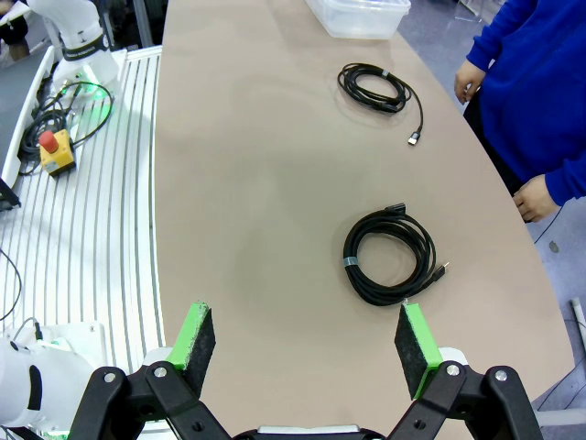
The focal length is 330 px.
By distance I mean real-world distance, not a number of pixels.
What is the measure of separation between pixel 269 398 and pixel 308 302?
127mm

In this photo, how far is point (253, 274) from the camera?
0.41 meters

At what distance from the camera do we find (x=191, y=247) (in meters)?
0.42

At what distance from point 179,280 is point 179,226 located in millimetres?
78

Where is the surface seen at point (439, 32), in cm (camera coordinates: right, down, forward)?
(140.0, -190.0, 258.7)

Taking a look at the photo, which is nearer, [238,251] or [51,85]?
[238,251]

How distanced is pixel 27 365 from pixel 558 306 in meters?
0.79

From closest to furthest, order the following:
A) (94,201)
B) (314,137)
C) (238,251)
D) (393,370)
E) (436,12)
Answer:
(393,370) < (238,251) < (314,137) < (94,201) < (436,12)

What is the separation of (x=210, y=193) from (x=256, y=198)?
68 mm

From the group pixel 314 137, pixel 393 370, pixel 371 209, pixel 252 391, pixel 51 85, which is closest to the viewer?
pixel 252 391

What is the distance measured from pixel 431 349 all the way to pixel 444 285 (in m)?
0.37

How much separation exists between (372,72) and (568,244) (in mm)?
1881

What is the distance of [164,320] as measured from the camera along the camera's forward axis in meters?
0.37

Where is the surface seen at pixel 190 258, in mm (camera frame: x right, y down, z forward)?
(-135, 38, 414)

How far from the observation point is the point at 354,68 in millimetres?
612

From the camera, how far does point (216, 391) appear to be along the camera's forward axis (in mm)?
341

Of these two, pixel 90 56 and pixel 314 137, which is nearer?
pixel 314 137

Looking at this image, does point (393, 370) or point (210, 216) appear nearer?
point (393, 370)

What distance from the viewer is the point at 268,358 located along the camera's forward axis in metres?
0.36

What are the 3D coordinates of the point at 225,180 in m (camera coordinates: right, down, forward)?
(-0.101, -0.071, 0.473)

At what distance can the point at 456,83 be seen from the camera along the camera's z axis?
78.9cm

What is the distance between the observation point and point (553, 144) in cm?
52.9

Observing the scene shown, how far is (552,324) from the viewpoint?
16.03 inches
